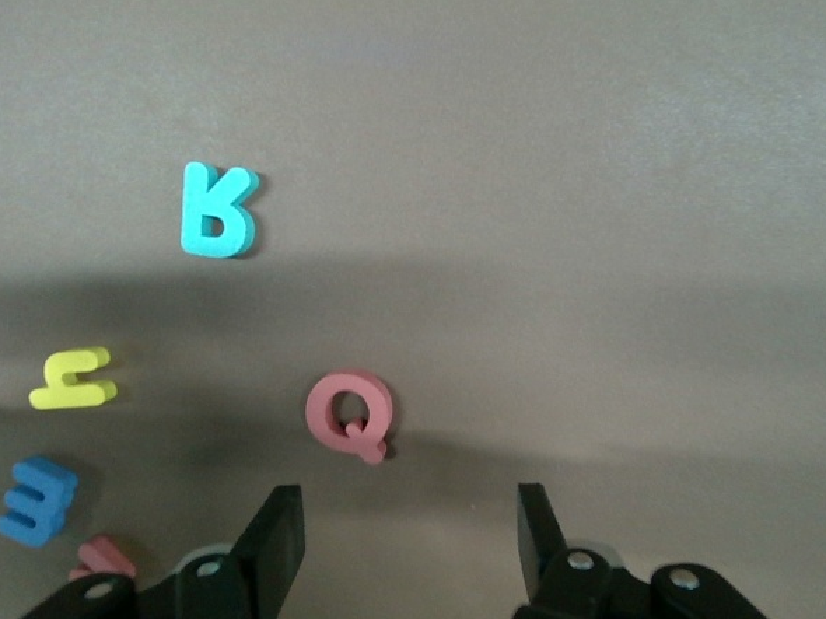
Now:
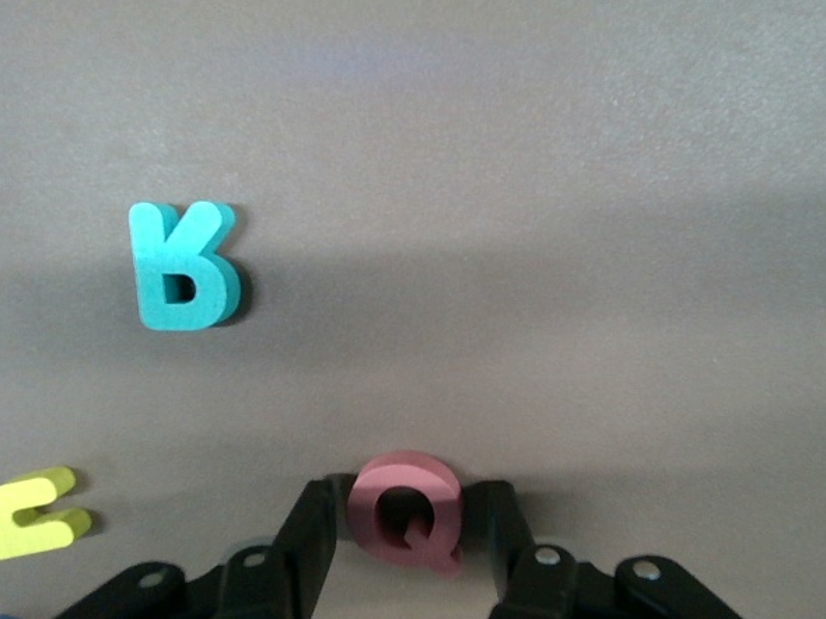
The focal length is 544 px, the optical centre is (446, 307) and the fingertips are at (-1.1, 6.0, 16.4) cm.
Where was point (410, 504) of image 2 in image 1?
[352, 405]
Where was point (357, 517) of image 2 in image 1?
[312, 410]
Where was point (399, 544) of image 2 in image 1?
[340, 433]
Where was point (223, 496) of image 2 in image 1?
[218, 385]
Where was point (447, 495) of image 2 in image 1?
[381, 402]
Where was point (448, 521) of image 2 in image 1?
[380, 422]
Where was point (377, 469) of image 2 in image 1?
[332, 376]
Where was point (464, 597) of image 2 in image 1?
[384, 477]
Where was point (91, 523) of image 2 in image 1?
[117, 392]
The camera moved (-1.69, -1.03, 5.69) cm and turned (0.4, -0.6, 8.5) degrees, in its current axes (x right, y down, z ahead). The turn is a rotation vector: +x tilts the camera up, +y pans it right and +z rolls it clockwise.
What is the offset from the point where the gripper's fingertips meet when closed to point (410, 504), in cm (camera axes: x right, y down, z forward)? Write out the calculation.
In image 1: (352, 405)
Lens distortion: small
Corrected for the turn = (352, 405) rotated by (-0.4, 0.6, -8.5) degrees = (373, 421)
Shift in y = 421 - 504 = -83 px
Pixels from centre = 421 - 307 = 114 px
Depth = (focal length × move down - pixels from centre × move ahead) / shift = (544 × (-1.03) - 114 × 5.69) / (-83) = (-560.32 - 648.66) / (-83) = -1208.98 / (-83) = 14.6 cm
Right of the camera = (x - centre x) × depth / focal length = (410 - 446) × 14.6 / 544 = -1.0 cm
Down from the camera = (y - centre y) × depth / focal length = (504 - 307) × 14.6 / 544 = 5.3 cm
From the fingertips = (right, down, depth) - fingertips = (-1.0, 5.3, 14.6) - (-1.1, 6.0, 16.4) = (0.1, -0.7, -1.8) cm
Would closing now pinch that exact spot? yes
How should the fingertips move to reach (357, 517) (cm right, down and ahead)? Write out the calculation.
In image 1: (312, 410)
Lens distortion: small
Corrected for the turn = (312, 410) rotated by (-0.4, 0.6, -8.5) degrees = (335, 432)
Shift in y = 432 - 517 = -85 px
Pixels from centre = 432 - 307 = 125 px
Depth = (focal length × move down - pixels from centre × move ahead) / shift = (544 × (-1.03) - 125 × 5.69) / (-85) = (-560.32 - 711.25) / (-85) = -1271.57 / (-85) = 15.0 cm
Right of the camera = (x - centre x) × depth / focal length = (357 - 446) × 15.0 / 544 = -2.5 cm
Down from the camera = (y - centre y) × depth / focal length = (517 - 307) × 15.0 / 544 = 5.8 cm
From the fingertips = (right, down, depth) - fingertips = (-2.5, 5.8, 15.0) - (-1.1, 6.0, 16.4) = (-1.4, -0.2, -1.4) cm
Would closing now pinch that exact spot? yes
